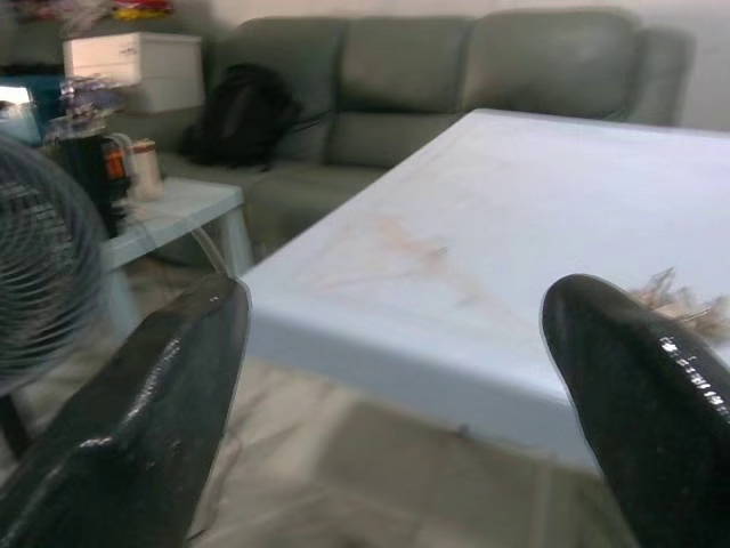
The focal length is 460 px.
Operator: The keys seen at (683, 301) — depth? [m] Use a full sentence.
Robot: Relative to the camera, the keys seen at (683, 301) sits at a depth of 0.286 m.
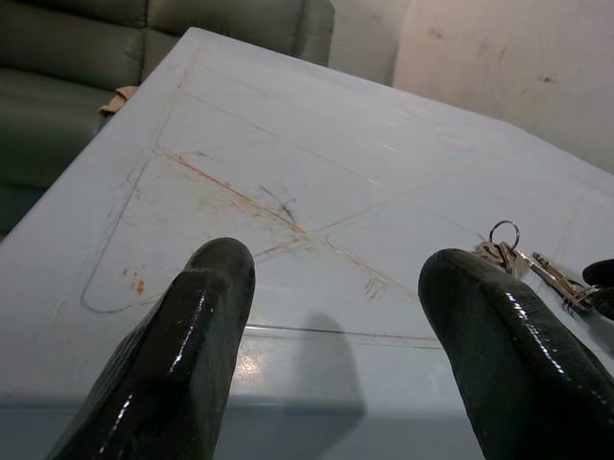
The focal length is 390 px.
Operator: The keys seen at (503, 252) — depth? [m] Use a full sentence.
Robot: Relative to the camera, the keys seen at (503, 252) sits at a depth of 0.262 m.
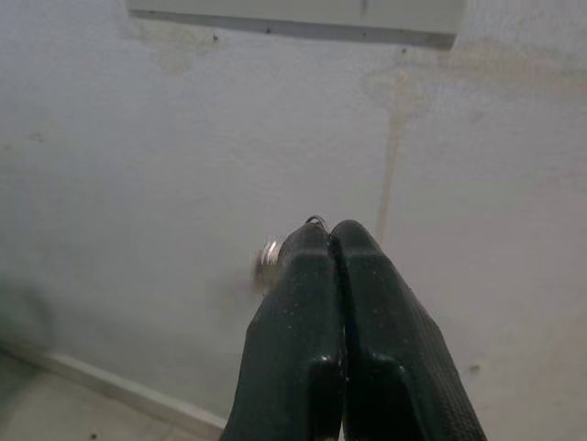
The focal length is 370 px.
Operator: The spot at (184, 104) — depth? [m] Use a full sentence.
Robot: Relative to the camera, the spot at (184, 104) sits at a depth of 0.413 m.
